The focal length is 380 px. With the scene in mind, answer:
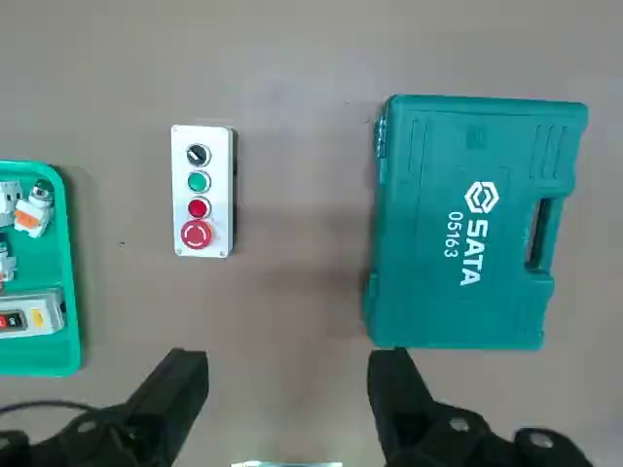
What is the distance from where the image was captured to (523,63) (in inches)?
20.16

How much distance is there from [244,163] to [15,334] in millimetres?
419

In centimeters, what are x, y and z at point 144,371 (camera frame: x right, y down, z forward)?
(-28.2, 22.2, 62.0)

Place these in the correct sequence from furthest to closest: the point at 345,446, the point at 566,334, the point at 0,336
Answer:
the point at 345,446 > the point at 566,334 > the point at 0,336

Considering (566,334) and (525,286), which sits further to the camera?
(566,334)

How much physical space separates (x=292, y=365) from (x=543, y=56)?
58.7cm

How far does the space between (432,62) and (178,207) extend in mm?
392

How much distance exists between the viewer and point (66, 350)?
605 mm

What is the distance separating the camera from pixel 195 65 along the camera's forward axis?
0.507 metres

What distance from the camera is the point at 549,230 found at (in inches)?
20.45

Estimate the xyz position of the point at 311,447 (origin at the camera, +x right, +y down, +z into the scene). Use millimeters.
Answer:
(-6, 371, 662)

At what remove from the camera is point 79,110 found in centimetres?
52.0

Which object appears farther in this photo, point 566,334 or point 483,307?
point 566,334

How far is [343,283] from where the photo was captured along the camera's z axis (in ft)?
1.923

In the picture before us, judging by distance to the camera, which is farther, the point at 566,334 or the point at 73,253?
the point at 566,334

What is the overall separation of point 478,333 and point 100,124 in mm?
608

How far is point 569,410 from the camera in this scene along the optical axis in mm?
651

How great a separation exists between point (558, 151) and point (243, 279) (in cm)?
46.6

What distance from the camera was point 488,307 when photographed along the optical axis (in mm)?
521

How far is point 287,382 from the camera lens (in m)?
0.629

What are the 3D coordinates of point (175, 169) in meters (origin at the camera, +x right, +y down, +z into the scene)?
(-0.175, -0.086, 0.474)

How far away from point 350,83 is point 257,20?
14.8cm

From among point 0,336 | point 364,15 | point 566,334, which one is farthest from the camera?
point 566,334
